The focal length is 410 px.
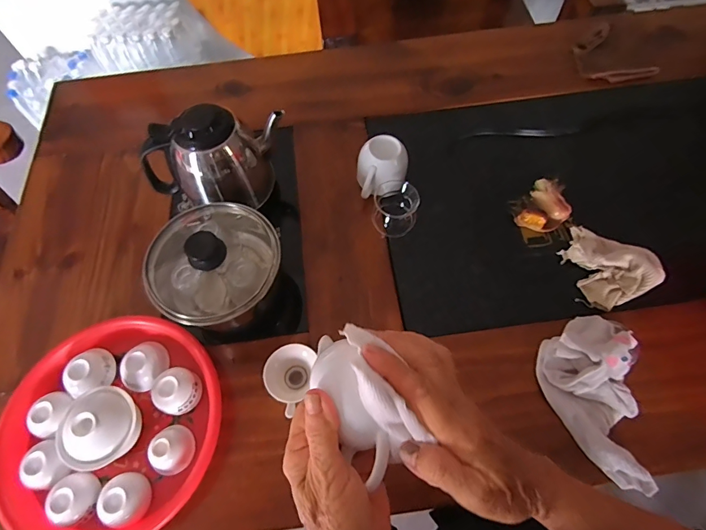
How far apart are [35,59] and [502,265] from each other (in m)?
1.990

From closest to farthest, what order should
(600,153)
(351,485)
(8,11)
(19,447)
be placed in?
(351,485) < (19,447) < (600,153) < (8,11)

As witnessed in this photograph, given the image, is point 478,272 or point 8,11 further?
point 8,11

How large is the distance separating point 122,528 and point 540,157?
766 millimetres

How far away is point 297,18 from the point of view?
1.576 meters

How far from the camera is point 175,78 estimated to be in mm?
756

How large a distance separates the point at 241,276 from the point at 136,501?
0.881 ft

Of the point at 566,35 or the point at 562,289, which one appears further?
the point at 566,35

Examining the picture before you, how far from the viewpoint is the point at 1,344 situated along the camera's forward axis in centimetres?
55.5

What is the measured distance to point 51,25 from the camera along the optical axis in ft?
5.333

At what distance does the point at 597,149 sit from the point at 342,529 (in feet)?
2.255

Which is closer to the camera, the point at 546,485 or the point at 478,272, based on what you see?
the point at 546,485

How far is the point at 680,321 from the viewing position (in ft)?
1.712

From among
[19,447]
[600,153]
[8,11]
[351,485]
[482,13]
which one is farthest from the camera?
[8,11]

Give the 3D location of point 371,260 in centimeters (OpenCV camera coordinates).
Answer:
(2.6, -0.6, 58.2)

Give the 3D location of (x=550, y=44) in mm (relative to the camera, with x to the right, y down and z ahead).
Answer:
(348, -386, 718)

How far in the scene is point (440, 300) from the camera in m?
0.564

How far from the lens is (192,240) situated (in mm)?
463

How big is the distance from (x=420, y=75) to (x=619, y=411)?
0.594m

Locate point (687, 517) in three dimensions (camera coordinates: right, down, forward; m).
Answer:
(0.857, 0.648, 1.049)

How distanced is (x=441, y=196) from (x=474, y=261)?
0.115 meters

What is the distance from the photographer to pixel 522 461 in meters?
0.268

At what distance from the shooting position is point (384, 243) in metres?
0.598
